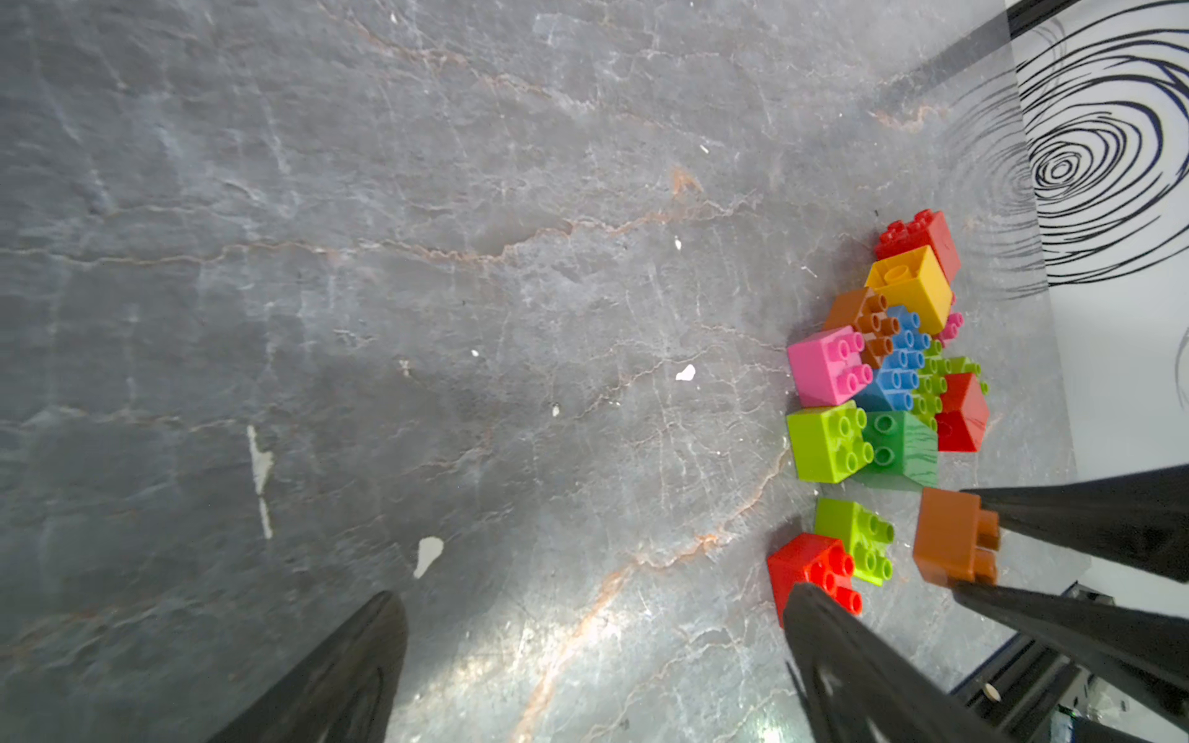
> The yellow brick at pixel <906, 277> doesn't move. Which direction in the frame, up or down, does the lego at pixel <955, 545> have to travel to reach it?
up
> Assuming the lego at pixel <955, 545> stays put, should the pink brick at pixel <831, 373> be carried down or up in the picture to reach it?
down
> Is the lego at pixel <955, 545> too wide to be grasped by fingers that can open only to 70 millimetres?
nope
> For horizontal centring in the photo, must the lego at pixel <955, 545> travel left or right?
left
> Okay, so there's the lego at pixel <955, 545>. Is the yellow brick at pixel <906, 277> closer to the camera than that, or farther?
farther
